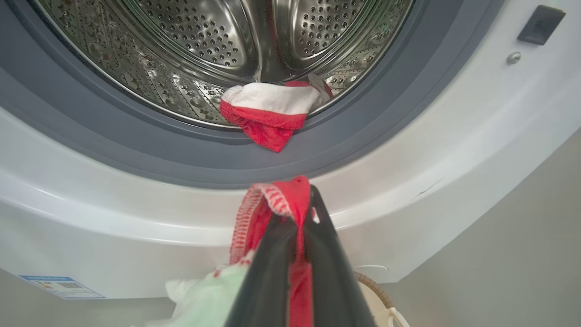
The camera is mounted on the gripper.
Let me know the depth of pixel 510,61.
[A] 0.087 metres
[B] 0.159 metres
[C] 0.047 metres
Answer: [B]
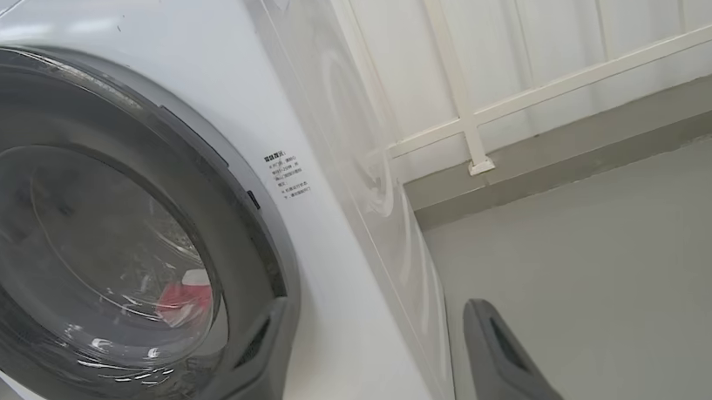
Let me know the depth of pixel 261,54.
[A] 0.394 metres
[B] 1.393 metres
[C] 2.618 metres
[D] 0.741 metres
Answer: [A]
